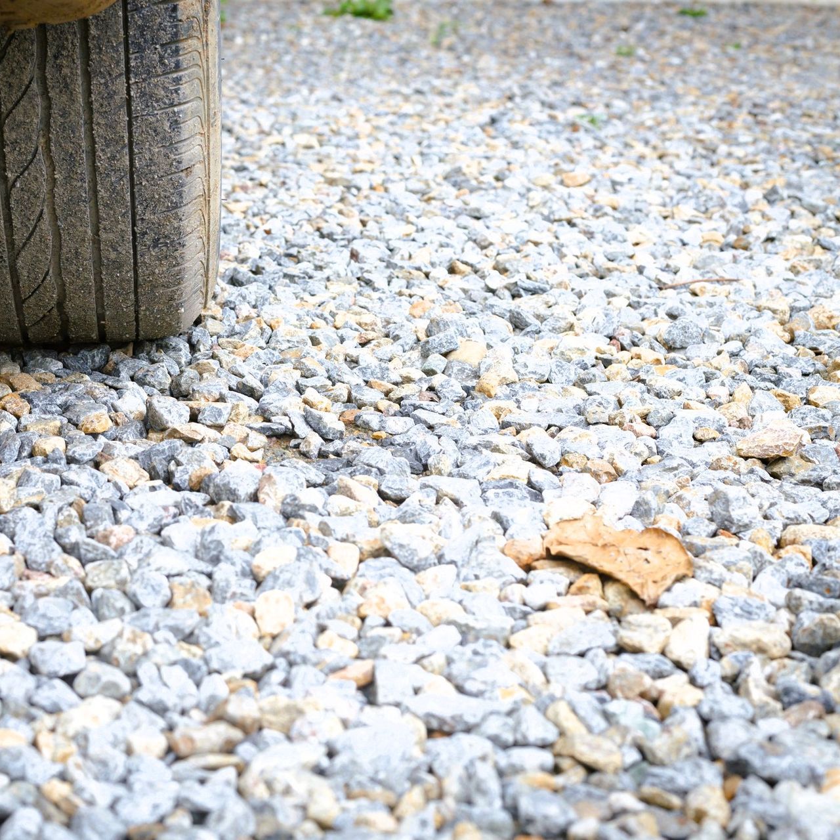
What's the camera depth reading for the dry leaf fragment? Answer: 84.1 cm.
